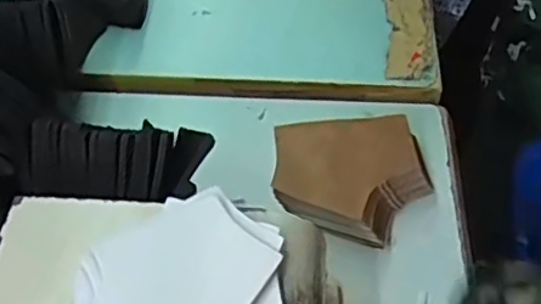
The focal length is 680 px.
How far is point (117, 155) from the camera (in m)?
0.50
